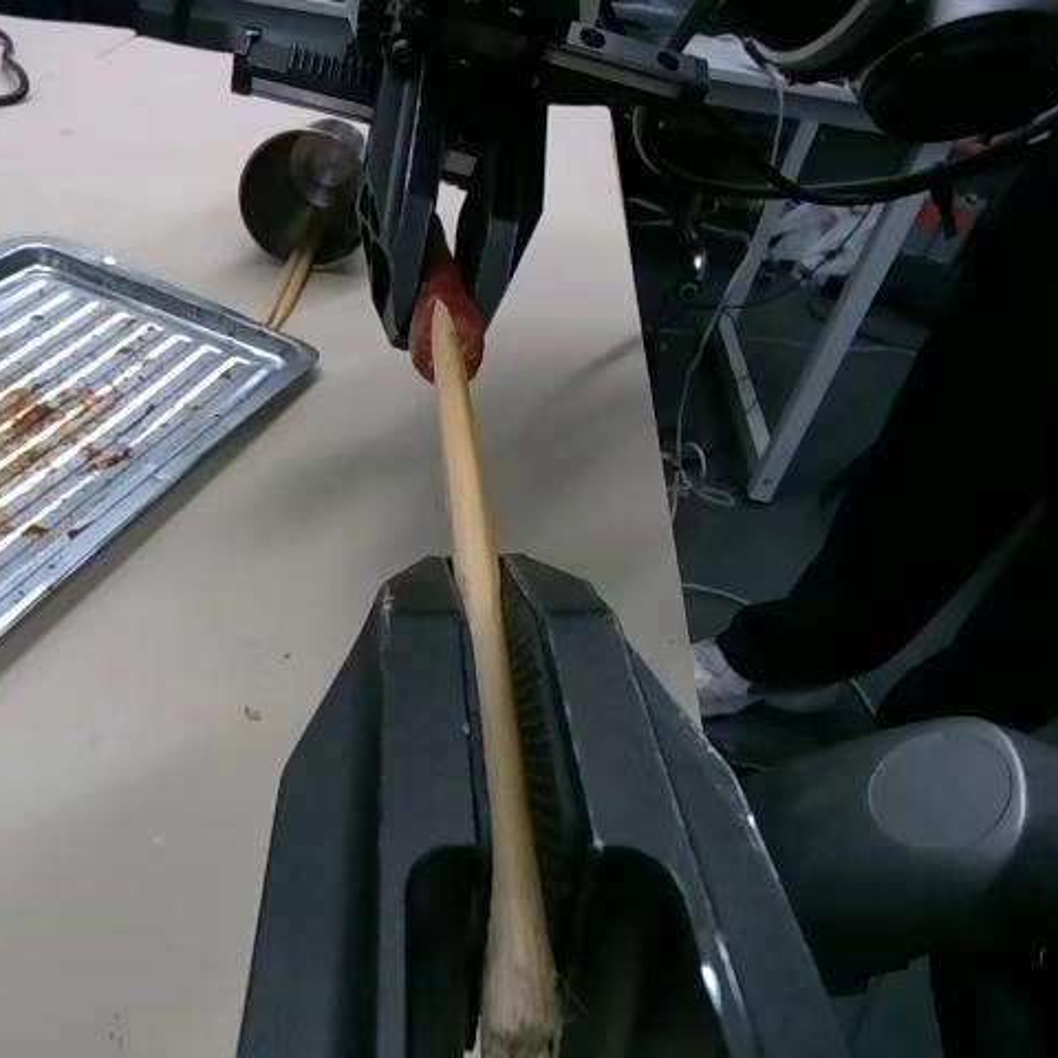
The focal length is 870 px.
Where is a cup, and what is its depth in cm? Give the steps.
Location: (298, 192)
Endpoints: (298, 249), (302, 128)
Apparent span = √((302 - 298)² + (249 - 128)²) = 121 px
Physical span ≈ 5.0 cm
Distance from the camera = focal length × physical span / apparent span = 870 × 5.0 / 121 = 36.0 cm
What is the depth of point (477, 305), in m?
0.198
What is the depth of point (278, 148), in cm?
37.3
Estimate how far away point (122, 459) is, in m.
0.259
